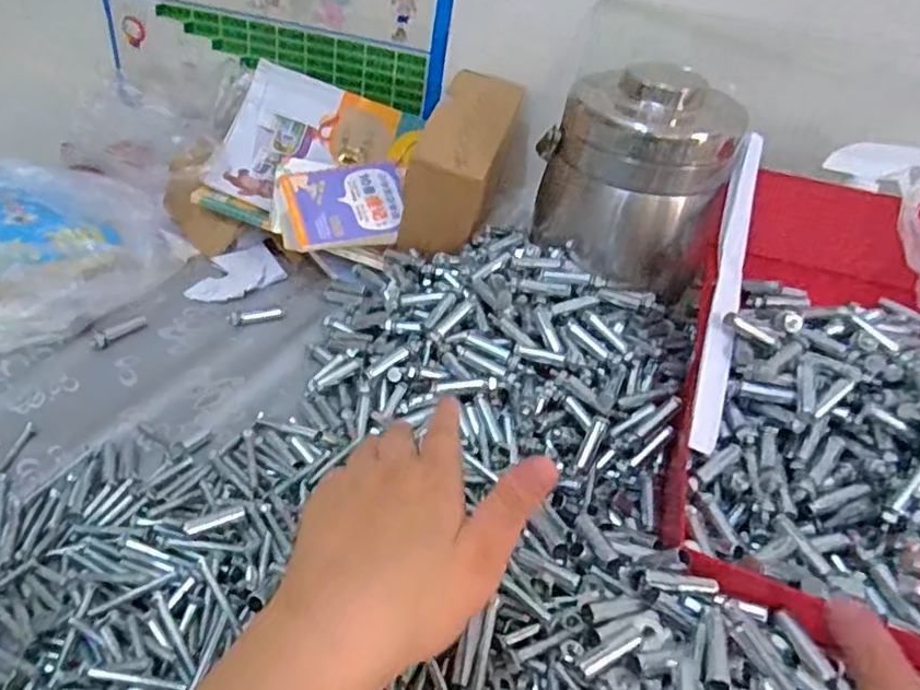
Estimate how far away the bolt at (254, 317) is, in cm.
65.7
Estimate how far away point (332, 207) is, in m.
0.70
